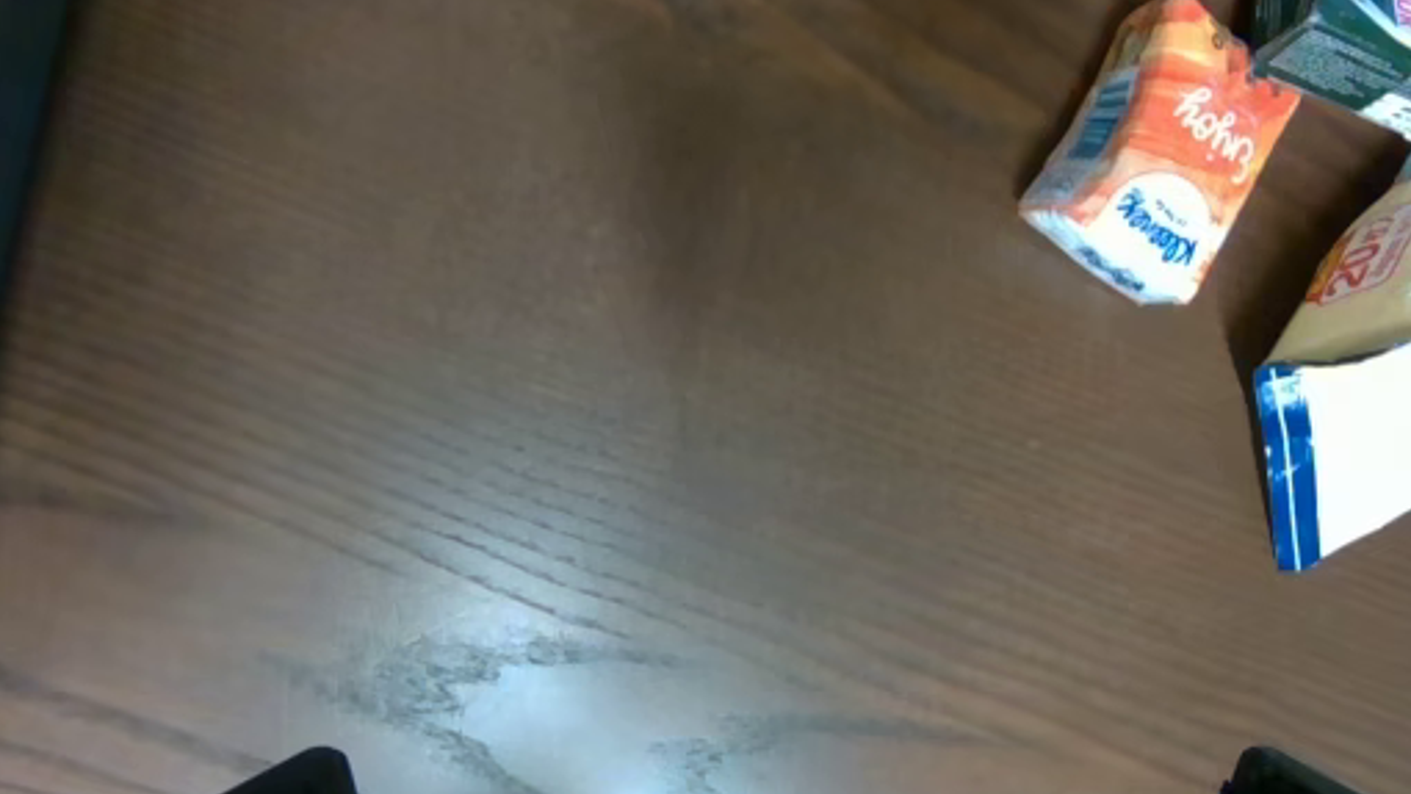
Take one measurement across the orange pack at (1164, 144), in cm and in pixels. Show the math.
Real size ≈ 5.4 cm
Edge pixels: (1085, 100), (1249, 193)
Size in the image = √((1249 − 1085)² + (193 − 100)²) = 189 px
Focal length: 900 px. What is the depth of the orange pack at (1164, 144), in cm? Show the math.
Depth = focal length × real size / size in the image = 900 × 5.4 / 189 = 25.7 cm
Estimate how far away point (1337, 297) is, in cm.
26.9
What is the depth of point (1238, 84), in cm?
24.9
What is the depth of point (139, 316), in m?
0.25
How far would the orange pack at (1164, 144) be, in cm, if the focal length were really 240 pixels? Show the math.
Depth = focal length × real size / size in the image = 240 × 5.4 / 189 = 6.9 cm
